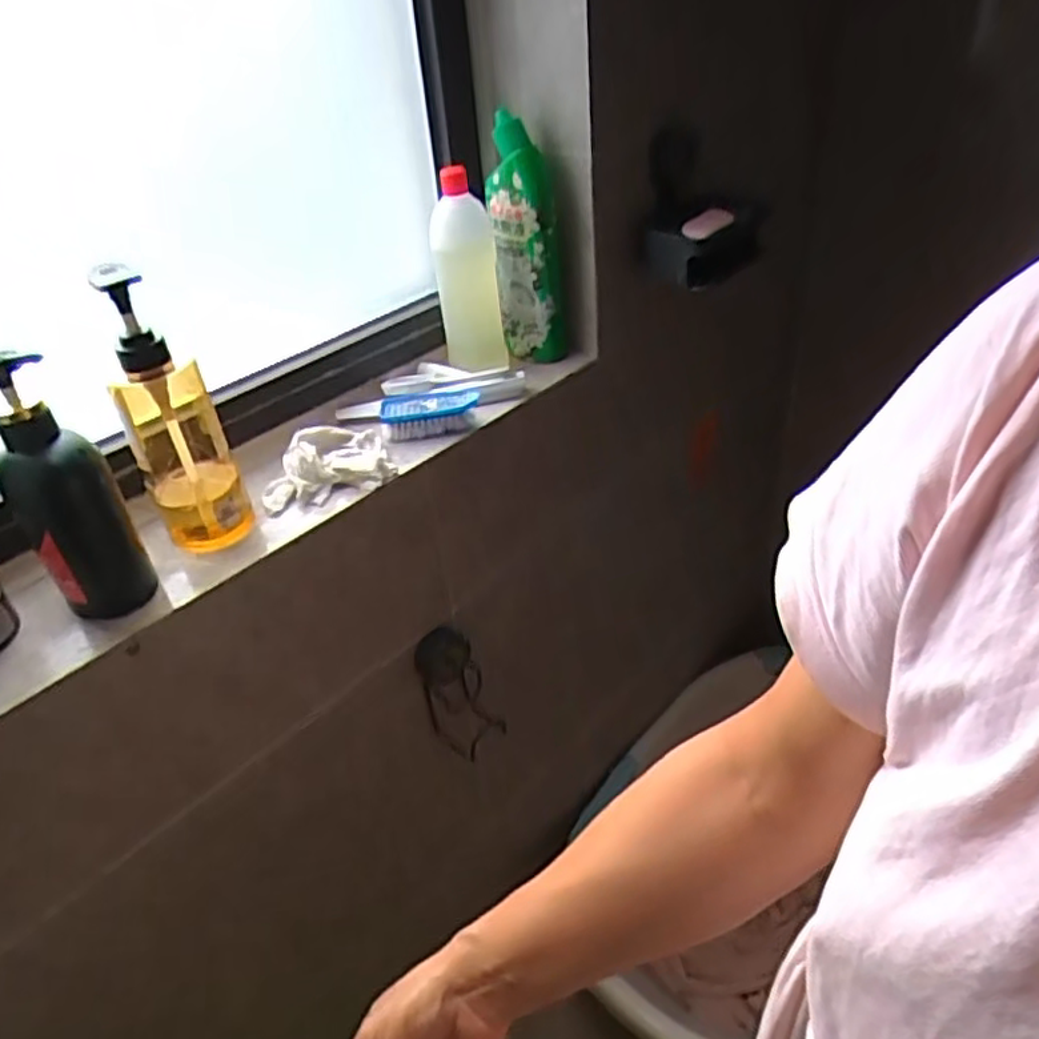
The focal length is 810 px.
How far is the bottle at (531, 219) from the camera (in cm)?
83.6
